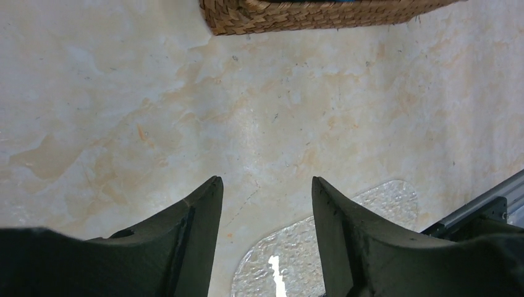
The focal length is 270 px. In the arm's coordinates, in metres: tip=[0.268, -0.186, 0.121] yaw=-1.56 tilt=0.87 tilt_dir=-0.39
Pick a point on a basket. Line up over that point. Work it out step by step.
Basket: at (235, 17)
Where the gripper would land: (217, 159)
Gap right in the image ≈ 0.003 m
Gap up in the image ≈ 0.113 m
Image right, in the arm's axes = (cos(yaw), sin(yaw)) = (cos(-1.56), sin(-1.56)) = (0.011, -1.000)
Image up, in the arm's axes = (-sin(yaw), cos(yaw)) = (1.000, 0.011)
Move = gap right × image right + gap up × image up = 0.003 × (0.011, -1.000) + 0.113 × (1.000, 0.011) = (0.113, -0.002) m
New position = tip + move = (0.268, -0.186) + (0.113, -0.002) = (0.381, -0.188) m
Length of the move = √(0.113² + (-0.002)²) = 0.113 m
Lined up to begin with (within 0.02 m)? 0.113 ≥ 0.02, so no
